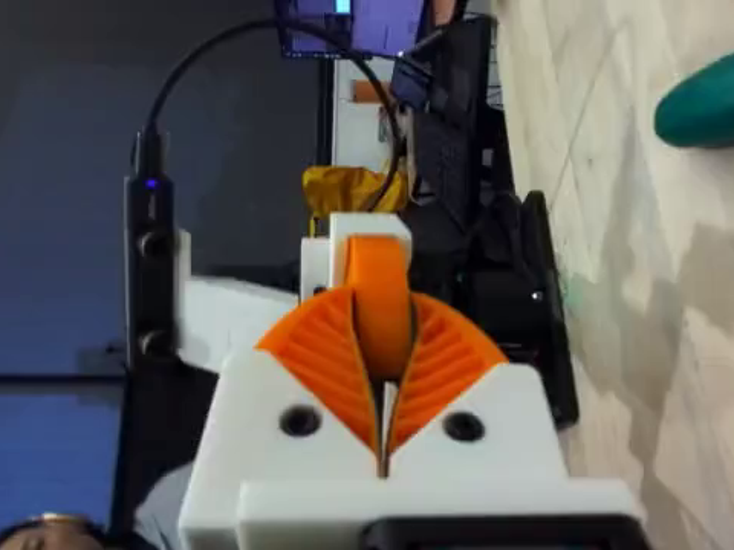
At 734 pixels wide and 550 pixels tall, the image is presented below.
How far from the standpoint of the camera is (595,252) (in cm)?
38.0

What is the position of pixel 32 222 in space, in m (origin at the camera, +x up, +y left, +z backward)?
(0.185, 1.169, -1.959)

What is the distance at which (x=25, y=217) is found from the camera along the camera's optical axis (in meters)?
1.958

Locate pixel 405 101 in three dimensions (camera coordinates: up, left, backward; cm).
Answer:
(27.9, -6.2, -89.4)

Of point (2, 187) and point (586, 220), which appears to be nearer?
point (586, 220)

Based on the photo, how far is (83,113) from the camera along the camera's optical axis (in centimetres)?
206.1

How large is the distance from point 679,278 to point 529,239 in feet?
0.635

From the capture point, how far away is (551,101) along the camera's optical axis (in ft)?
1.514

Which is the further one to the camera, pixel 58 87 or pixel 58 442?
pixel 58 87

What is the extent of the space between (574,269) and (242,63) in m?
2.106

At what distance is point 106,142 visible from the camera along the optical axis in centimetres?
205.0

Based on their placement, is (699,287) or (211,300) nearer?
(699,287)

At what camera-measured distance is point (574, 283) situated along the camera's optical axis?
0.416 meters

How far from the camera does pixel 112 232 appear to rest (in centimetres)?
198.8

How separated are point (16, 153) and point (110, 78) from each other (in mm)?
434

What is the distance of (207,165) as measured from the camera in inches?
85.18

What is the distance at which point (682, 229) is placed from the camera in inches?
11.04

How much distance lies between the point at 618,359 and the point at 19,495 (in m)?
2.009

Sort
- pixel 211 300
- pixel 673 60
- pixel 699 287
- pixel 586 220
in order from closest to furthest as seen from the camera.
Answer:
1. pixel 699 287
2. pixel 673 60
3. pixel 211 300
4. pixel 586 220

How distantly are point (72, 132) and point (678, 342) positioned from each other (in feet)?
7.282

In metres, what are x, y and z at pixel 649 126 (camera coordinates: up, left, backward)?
(0.084, -0.158, -0.311)

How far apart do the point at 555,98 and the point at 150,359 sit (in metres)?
0.362

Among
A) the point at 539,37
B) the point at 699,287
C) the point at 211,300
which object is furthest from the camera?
the point at 539,37
